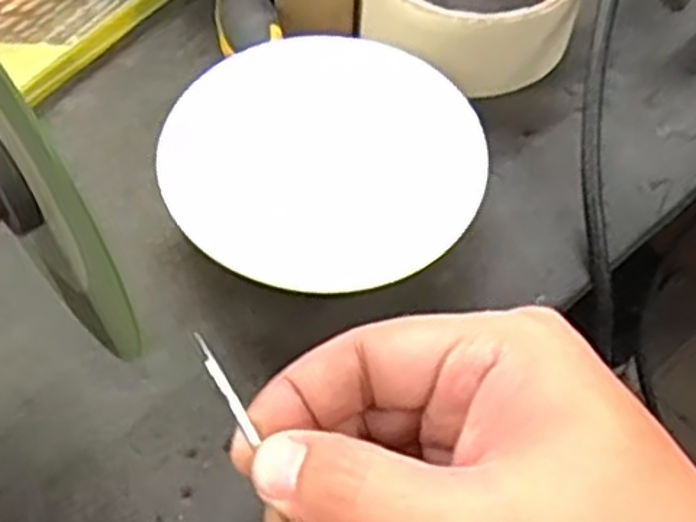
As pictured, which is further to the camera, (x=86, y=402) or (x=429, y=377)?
(x=86, y=402)

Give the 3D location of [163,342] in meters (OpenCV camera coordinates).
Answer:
(-0.058, 0.026, 0.294)

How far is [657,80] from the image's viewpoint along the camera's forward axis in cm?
36.8

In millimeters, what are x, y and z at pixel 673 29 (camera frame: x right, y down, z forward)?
(130, -92, 377)

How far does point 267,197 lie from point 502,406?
4.44 inches

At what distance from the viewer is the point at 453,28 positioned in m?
0.33

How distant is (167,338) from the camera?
0.29 metres

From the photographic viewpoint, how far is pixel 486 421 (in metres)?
0.22

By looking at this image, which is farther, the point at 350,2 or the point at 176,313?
the point at 350,2

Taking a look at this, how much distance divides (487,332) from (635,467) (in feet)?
0.15

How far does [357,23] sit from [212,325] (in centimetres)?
13.8

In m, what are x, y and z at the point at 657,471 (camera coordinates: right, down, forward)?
(0.067, 0.046, 0.205)

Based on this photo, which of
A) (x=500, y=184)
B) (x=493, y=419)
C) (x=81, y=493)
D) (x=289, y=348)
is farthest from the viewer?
(x=500, y=184)

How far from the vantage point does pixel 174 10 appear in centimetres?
38.0

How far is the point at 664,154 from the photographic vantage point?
347mm

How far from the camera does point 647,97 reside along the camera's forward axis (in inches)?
14.30

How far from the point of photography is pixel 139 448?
0.27 metres

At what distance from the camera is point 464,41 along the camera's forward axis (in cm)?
33.3

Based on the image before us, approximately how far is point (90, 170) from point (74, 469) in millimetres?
109

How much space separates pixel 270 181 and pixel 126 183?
59mm

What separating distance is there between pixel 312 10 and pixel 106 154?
0.10m

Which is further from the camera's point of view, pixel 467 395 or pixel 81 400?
pixel 81 400

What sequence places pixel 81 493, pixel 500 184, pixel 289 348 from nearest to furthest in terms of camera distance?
pixel 81 493
pixel 289 348
pixel 500 184
